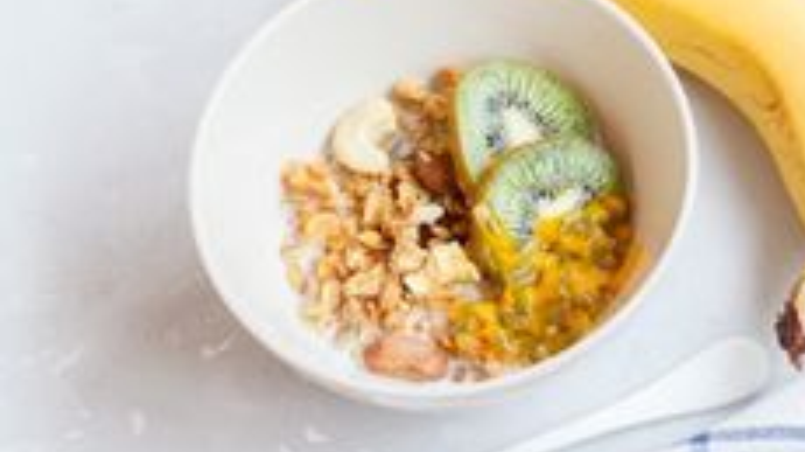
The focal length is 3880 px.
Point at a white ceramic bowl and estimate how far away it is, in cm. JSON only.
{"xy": [421, 43], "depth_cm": 114.4}
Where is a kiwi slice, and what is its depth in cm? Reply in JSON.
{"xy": [512, 113], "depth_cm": 112.7}
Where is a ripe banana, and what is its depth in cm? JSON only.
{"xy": [747, 64], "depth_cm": 113.1}
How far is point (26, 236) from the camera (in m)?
1.146
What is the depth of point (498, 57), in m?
1.146
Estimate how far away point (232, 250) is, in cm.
109.1
